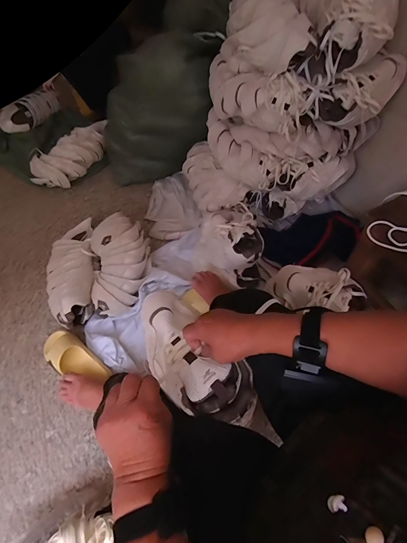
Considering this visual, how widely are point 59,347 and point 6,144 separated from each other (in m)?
1.25

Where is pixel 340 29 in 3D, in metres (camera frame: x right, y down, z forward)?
(0.308, -0.544, 0.671)

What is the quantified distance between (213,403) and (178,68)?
88.9 cm

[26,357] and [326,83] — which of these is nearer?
[326,83]

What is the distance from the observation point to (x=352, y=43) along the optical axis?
670mm

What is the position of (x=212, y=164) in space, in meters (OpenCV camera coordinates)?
(0.030, -0.367, 1.026)

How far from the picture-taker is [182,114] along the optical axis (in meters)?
0.98

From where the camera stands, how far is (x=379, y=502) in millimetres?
189

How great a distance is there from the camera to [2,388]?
0.89 m

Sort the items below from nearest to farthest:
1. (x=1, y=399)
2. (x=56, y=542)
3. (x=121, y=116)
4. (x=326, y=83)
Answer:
(x=56, y=542)
(x=326, y=83)
(x=1, y=399)
(x=121, y=116)

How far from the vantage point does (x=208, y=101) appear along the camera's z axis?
3.078 feet

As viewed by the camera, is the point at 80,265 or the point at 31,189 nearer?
the point at 80,265

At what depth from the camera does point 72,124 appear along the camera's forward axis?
1600 mm

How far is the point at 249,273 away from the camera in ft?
3.00

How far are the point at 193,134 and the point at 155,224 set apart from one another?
35.9 cm

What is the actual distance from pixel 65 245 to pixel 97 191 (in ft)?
1.29

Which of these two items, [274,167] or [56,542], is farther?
[274,167]

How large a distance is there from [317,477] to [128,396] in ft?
0.68

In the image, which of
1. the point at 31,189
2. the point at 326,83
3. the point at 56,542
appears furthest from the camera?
the point at 31,189

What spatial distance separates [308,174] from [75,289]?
2.546ft

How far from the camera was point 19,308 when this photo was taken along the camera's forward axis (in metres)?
1.03

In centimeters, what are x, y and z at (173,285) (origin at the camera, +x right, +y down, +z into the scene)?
(-9.9, 4.7, 99.1)

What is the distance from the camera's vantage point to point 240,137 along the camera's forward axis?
86.8 centimetres
